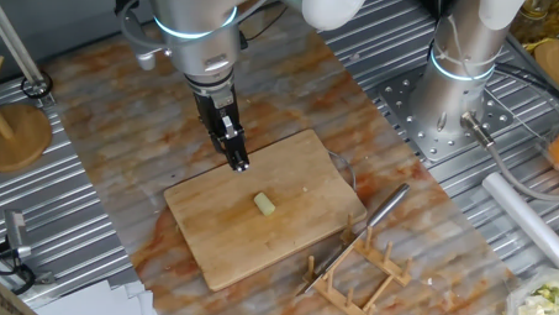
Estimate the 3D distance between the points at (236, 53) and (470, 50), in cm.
47.0
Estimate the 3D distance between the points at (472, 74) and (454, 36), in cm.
9.2
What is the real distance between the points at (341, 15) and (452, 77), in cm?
49.2
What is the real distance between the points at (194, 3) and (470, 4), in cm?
50.7
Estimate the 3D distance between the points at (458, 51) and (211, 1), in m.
0.537
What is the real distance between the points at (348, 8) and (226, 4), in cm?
14.4
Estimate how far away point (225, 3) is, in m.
0.664
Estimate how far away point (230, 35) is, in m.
0.710
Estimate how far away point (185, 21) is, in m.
0.657
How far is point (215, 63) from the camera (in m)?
0.726
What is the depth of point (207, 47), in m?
0.698
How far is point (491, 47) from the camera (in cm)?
101.5
